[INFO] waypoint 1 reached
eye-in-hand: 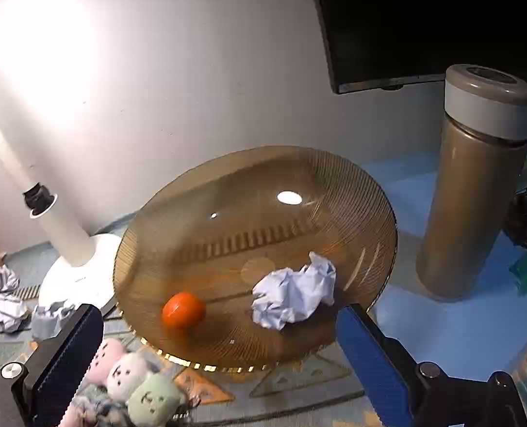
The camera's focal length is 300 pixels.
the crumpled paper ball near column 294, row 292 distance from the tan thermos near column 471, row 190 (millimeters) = 157
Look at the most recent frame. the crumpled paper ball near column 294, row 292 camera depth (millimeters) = 234
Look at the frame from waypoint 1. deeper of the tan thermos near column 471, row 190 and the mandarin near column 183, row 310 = mandarin
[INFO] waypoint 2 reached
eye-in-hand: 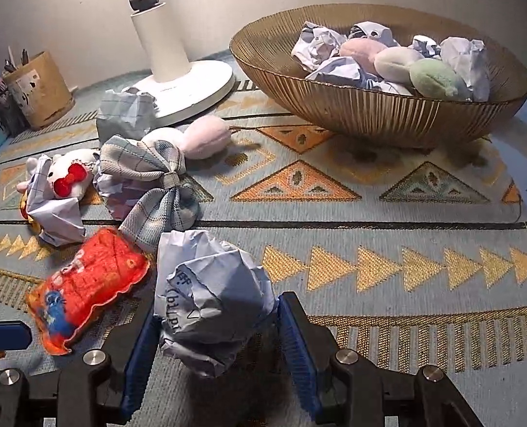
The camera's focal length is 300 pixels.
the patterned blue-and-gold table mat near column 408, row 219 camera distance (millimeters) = 171
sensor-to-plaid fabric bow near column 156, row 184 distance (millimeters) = 177
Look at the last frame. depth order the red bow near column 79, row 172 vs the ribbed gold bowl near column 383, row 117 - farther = red bow
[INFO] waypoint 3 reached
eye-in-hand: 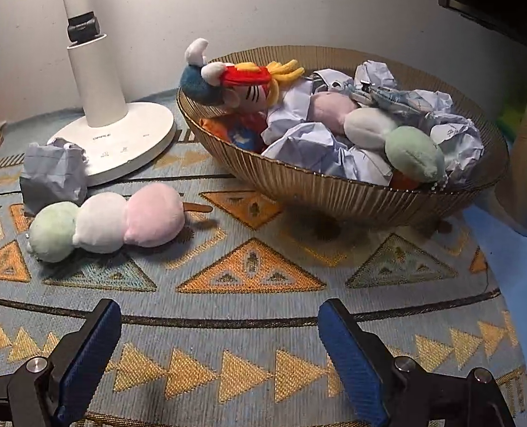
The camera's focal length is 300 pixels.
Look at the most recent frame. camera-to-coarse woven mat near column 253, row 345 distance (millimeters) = 144
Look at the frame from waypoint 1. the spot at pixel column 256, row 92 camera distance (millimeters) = 338
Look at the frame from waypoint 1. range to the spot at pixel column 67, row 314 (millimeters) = 265
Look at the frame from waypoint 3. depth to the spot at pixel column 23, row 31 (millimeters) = 250
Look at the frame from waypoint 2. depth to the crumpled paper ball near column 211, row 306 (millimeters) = 89
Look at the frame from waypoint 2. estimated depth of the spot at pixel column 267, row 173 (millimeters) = 216
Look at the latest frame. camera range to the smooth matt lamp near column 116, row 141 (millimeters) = 262
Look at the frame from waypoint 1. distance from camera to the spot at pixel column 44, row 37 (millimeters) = 233
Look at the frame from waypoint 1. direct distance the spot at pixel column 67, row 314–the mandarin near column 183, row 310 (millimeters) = 148
